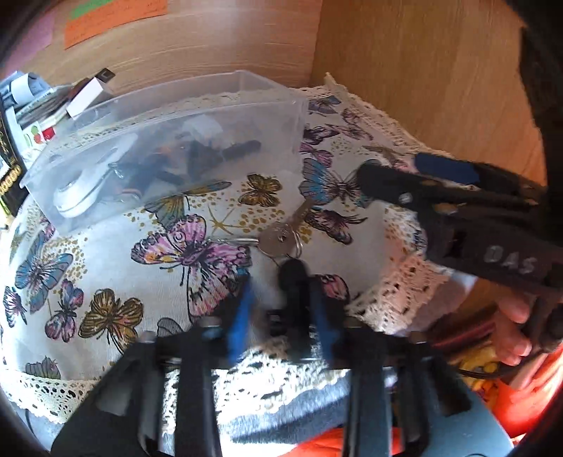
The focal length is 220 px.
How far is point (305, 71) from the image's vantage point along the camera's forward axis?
0.40 m

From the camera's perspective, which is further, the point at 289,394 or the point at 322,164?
the point at 322,164

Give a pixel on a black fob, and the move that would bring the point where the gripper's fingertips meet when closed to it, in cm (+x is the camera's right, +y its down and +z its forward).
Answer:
[291, 272], offset (0.6, -0.9, -0.9)

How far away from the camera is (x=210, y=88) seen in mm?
239

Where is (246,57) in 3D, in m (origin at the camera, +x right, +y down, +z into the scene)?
(-0.070, -0.337, 0.329)

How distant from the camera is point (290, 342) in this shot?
9.9cm

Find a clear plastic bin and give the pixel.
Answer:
(169, 140)

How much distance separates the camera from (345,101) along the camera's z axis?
342 mm

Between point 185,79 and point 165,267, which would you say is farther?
point 185,79

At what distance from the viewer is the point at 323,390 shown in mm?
84

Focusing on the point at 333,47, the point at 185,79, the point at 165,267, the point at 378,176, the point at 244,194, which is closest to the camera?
the point at 378,176

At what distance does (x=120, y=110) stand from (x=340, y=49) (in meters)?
0.39

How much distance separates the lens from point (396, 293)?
4.58 inches

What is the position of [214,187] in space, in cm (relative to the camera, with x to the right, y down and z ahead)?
(-5.8, -3.3, 17.7)

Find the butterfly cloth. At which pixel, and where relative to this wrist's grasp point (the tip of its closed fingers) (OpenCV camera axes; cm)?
[105, 246], offset (-13.7, -2.0, -0.4)

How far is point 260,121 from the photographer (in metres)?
0.16

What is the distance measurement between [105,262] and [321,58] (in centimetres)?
50.4

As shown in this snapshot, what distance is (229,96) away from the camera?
1.032ft

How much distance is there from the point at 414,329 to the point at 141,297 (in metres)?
0.17

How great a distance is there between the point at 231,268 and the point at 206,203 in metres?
0.06
